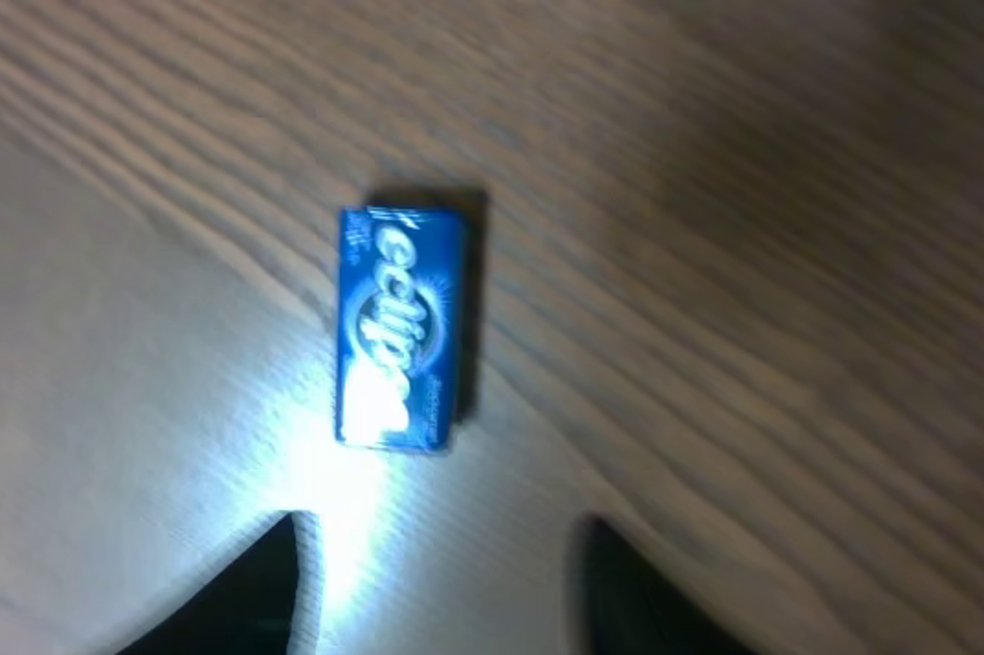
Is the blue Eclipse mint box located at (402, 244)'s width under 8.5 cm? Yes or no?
Yes
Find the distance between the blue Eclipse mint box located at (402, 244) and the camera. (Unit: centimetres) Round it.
18 cm, roughly.
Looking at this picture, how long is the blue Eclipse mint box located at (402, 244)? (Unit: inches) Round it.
It's 3 in long.
